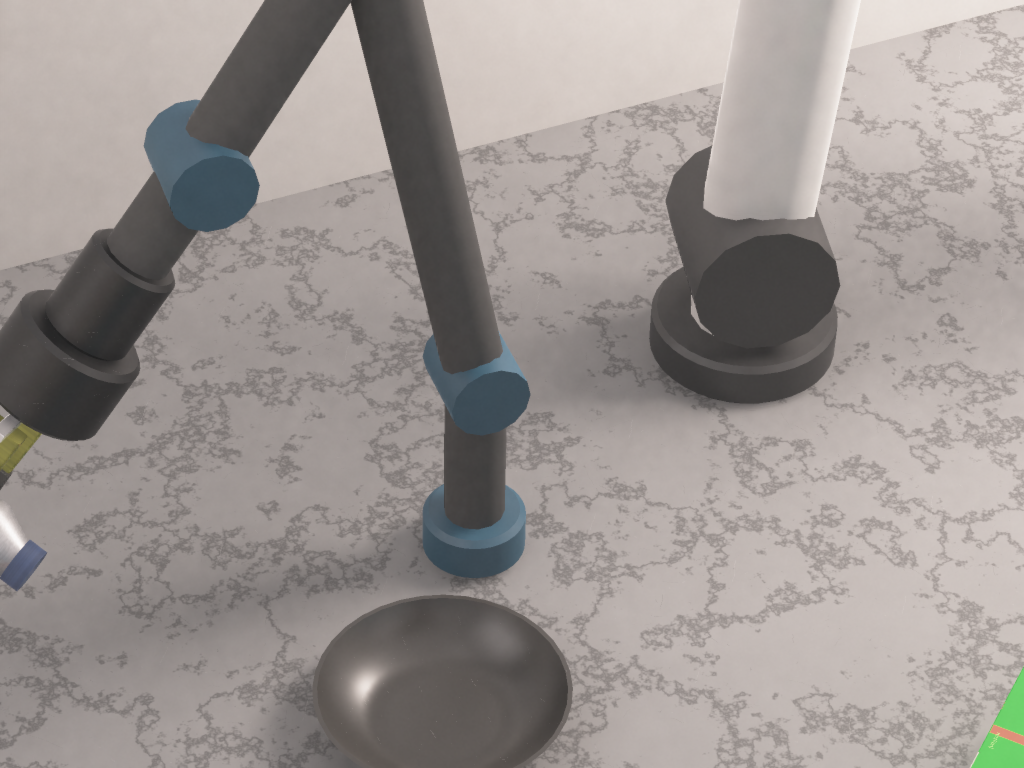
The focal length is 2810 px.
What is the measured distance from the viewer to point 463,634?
181.2 cm

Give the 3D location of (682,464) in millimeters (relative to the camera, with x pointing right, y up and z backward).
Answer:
(119, -56, -1958)

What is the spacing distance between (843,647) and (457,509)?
0.877 feet

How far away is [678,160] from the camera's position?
2.223 m

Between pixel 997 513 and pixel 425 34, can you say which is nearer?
pixel 425 34

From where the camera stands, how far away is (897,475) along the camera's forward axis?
76.92 inches

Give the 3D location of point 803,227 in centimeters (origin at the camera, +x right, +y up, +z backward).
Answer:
(20.0, 10.8, -193.4)

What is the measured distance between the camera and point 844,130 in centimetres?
225.8

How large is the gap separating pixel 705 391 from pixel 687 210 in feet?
0.428

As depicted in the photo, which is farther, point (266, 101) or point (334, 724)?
point (334, 724)

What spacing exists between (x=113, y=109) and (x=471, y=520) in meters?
0.444

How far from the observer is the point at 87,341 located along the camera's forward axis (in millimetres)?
1628

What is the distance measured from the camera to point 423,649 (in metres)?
1.809

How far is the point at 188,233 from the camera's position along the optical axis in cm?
161.3

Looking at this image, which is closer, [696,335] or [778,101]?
[778,101]

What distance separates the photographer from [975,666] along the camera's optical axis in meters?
1.819

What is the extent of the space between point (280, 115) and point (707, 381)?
395 mm
